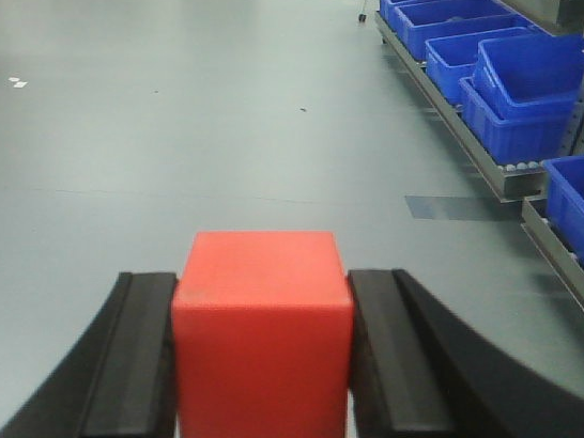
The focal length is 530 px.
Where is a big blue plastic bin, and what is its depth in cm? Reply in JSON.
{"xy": [519, 139], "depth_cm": 158.6}
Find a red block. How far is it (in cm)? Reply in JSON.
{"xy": [264, 304], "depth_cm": 10.0}
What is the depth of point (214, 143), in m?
2.138
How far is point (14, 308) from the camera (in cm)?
140.0
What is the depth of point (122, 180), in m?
1.911
